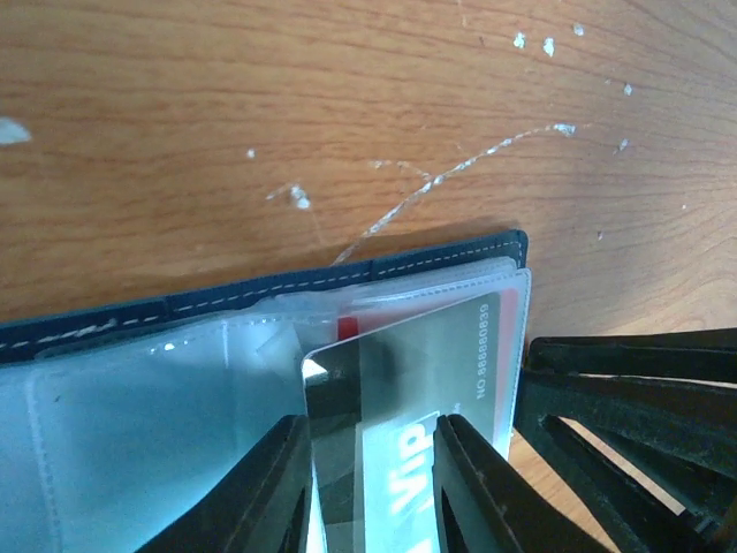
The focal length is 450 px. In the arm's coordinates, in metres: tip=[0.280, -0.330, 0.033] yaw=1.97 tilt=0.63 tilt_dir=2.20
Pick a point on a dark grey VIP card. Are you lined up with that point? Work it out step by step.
Dark grey VIP card: at (382, 385)
Going straight down, the gripper lands at: (359, 432)
Offset right in the image: about 0.006 m
Offset up in the image: about 0.009 m
Image right, in the arm's axes = (cos(yaw), sin(yaw)) = (cos(1.97), sin(1.97)) = (-0.389, 0.921)
Image up, in the arm's axes = (-sin(yaw), cos(yaw)) = (-0.921, -0.389)
Move = offset right * image right + offset up * image up = 0.006 * (-0.389, 0.921) + 0.009 * (-0.921, -0.389) = (-0.011, 0.002) m
Goal = tip + move = (0.280, -0.330) + (-0.011, 0.002) = (0.269, -0.328) m
Distance to move = sqrt((-0.011)^2 + 0.002^2) = 0.011 m
Lined up (within 0.02 m)? 0.011 < 0.02, so yes
